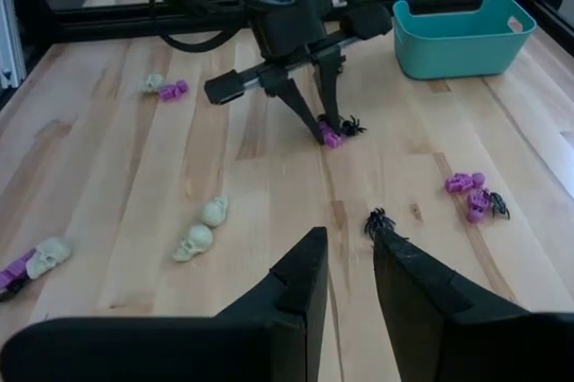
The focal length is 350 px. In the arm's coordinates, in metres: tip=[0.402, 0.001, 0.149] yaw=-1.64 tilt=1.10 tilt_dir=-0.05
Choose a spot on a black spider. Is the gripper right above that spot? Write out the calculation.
Black spider: at (378, 221)
Spot straight below the gripper: (353, 378)
Error right in the image: about 0.027 m
Error up in the image: about 0.119 m
Image right, in the arm's axes = (cos(yaw), sin(yaw)) = (cos(-1.64), sin(-1.64)) = (-0.069, -0.998)
Image up, in the arm's axes = (-sin(yaw), cos(yaw)) = (0.998, -0.069)
Move = error right * image right + error up * image up = 0.027 * (-0.069, -0.998) + 0.119 * (0.998, -0.069) = (0.117, -0.035) m
Target = tip + move = (0.402, 0.001) + (0.117, -0.035) = (0.519, -0.034) m
Length of the move = sqrt(0.117^2 + (-0.035)^2) = 0.122 m
Lined up (within 0.02 m)? 0.122 >= 0.02, so no
